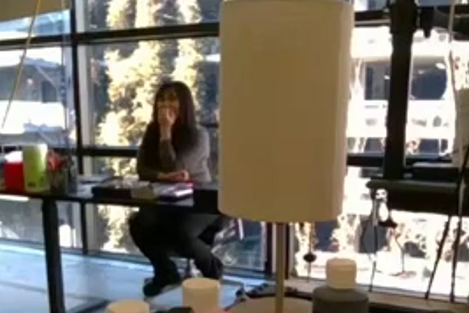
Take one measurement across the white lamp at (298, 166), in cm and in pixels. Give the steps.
Real size ≈ 14.7 cm
Opposite edges: (220, 166), (345, 166)
Size in pixels = 345 - 220 = 125 px
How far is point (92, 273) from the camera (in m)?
3.869
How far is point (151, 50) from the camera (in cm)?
371.7
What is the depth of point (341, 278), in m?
0.495
